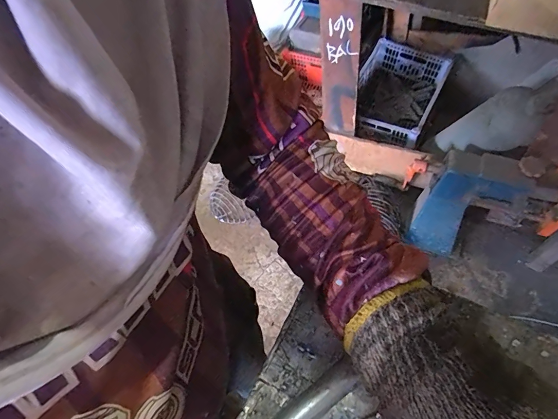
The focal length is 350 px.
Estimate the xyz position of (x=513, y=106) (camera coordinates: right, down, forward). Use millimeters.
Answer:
(617, -271, 869)

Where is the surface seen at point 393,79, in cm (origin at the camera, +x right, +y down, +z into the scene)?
(50.5, -57.2, 150.6)

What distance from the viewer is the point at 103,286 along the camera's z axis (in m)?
0.192

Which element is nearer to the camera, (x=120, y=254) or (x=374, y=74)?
(x=120, y=254)

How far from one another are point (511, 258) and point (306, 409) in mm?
1367

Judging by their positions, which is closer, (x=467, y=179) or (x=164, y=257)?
(x=164, y=257)

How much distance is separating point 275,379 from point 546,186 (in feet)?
3.355

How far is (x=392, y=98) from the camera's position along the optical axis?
147.3 cm

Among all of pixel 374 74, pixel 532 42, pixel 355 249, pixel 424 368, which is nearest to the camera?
pixel 424 368

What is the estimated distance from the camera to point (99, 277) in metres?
0.190

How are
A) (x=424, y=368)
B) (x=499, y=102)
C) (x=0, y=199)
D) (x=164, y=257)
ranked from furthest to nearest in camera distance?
(x=499, y=102) > (x=164, y=257) > (x=424, y=368) > (x=0, y=199)

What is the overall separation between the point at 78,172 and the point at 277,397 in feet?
0.808

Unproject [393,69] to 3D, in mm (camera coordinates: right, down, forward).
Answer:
(502, -609, 1497)

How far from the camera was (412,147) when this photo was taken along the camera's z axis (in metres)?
1.226

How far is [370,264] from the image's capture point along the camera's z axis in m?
0.222

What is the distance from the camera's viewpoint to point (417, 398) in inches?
6.92

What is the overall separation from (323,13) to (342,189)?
2.864 feet

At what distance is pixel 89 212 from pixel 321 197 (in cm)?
15.1

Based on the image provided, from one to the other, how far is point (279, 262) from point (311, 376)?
1015 millimetres

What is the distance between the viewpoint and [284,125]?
0.274 metres

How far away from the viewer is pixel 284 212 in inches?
10.94

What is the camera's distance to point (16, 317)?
0.177 m

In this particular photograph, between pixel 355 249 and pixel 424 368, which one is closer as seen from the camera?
pixel 424 368
